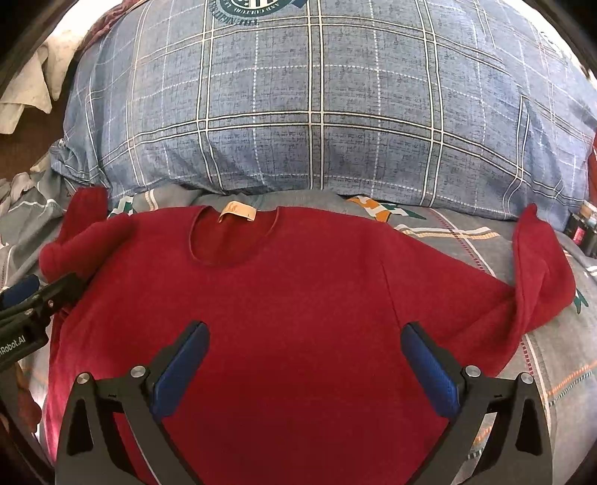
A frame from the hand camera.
Q1. Guess how far the sweater located at 280,317 is from the lens. (in millimetres) No need to be exact. Don't use digits.
A1. one hundred fifty millimetres

Q2. What's the spatial distance between the surface at 316,415 and the sweater located at 280,317? (in millimetres) No need to be exact. Don't use digits.
A2. sixty-nine millimetres

Q3. Tell which is farther away: the blue checked pillow located at 317,111 or the surface at 135,183.
A3. the surface at 135,183

